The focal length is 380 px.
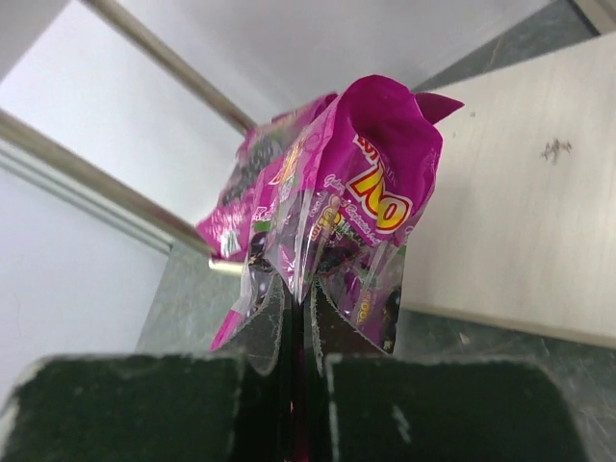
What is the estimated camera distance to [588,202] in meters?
0.196

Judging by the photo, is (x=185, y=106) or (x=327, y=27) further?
(x=185, y=106)

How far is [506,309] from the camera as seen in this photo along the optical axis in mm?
197

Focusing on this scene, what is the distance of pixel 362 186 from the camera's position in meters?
0.135

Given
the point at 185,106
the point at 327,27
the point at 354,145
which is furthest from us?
the point at 185,106

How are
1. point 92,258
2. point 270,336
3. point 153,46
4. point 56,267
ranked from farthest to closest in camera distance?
point 92,258
point 56,267
point 153,46
point 270,336

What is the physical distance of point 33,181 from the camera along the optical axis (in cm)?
69.7

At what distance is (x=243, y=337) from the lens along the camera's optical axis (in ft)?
0.286

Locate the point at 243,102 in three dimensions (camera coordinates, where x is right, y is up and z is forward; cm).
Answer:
(-9.4, 19.3, 56.1)

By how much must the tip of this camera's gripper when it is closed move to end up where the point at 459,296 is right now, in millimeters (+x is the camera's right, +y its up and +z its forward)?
(92, -17, 70)

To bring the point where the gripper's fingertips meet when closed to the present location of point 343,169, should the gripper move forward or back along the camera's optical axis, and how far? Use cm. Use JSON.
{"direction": "back", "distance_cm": 2.1}

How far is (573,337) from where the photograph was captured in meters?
0.177

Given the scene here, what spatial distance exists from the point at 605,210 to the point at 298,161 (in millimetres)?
163

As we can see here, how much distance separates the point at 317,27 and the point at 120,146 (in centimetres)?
39.7

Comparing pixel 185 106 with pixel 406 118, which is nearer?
pixel 406 118

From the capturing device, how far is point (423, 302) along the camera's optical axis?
0.770 ft

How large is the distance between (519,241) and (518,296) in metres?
0.034

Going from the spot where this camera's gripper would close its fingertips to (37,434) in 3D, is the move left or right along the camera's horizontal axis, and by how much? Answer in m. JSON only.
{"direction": "left", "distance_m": 0.020}

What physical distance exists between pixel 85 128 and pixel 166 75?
19.9 centimetres

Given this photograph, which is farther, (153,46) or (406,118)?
(153,46)

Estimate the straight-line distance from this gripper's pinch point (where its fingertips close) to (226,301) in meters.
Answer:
0.402

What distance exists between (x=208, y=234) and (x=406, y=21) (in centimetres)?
34.4

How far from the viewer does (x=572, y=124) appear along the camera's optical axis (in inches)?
8.97

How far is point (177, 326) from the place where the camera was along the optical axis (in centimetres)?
59.2

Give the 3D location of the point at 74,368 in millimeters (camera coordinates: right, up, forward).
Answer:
(-21, -12, 33)

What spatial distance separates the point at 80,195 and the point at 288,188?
747mm

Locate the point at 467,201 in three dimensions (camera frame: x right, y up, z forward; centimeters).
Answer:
(10.8, 2.0, 25.2)
